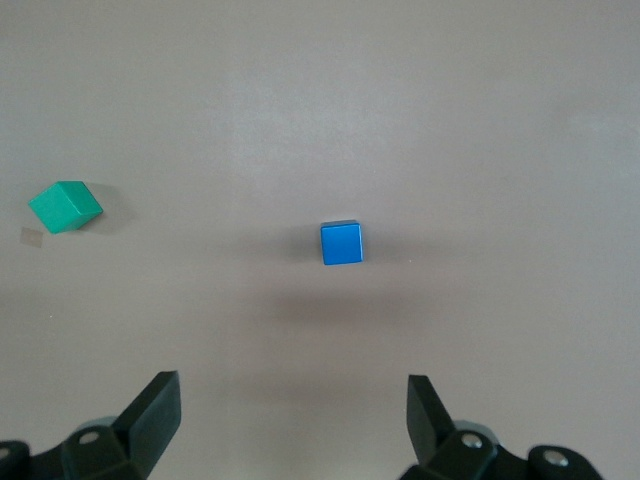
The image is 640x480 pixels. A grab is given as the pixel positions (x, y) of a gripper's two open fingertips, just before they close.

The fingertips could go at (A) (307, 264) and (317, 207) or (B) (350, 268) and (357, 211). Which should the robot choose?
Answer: B

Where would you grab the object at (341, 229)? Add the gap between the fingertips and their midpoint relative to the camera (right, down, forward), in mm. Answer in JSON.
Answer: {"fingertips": [[313, 242], [366, 239]], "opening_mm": 71, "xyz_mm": [23, -1, 518]}

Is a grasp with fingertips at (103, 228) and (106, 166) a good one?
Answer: No

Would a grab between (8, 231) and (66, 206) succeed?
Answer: No

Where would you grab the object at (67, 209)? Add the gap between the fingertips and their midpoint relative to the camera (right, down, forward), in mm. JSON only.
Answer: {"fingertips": [[46, 181], [89, 235]], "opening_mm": 88, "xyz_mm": [-335, -43, 505]}

